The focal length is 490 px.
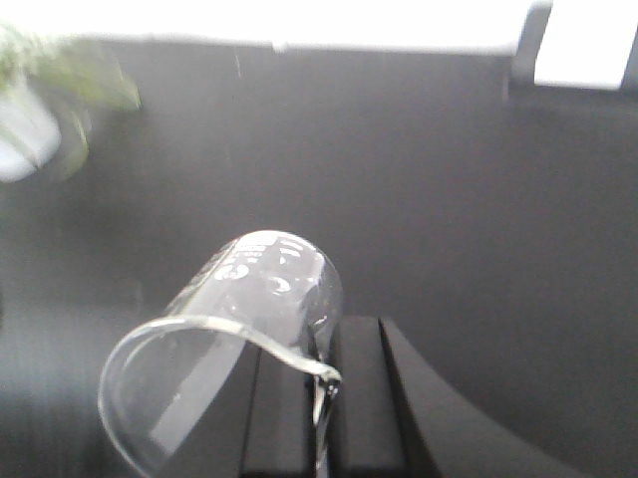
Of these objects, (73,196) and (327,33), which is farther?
(327,33)

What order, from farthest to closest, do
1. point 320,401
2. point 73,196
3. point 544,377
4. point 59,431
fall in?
point 73,196 > point 59,431 > point 544,377 > point 320,401

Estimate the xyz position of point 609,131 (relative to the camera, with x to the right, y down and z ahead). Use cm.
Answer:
(30.7, -9.8, 52.6)

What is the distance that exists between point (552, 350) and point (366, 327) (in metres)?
0.349

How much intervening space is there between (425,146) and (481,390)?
311 mm

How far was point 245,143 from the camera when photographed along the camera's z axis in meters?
0.677

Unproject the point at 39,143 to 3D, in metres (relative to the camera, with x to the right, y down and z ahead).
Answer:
(-0.370, -0.107, 0.659)

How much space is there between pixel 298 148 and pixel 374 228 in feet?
0.606

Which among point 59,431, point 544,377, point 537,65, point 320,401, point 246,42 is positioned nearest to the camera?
point 320,401

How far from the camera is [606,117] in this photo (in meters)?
0.541

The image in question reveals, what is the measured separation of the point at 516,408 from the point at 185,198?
428mm

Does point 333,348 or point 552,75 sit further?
point 552,75

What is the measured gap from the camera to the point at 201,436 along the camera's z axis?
0.252ft

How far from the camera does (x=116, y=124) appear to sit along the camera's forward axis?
70.8cm

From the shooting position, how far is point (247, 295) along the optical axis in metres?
0.132

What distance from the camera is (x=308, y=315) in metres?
0.131

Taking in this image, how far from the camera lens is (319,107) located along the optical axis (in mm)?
740

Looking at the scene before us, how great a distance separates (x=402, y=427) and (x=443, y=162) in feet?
1.720

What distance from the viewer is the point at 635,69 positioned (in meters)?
0.518

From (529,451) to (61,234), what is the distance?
2.009ft

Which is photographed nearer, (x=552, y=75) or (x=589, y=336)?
(x=589, y=336)

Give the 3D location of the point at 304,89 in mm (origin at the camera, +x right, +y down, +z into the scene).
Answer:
(-22, -212, 770)

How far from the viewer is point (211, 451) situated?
7.3cm
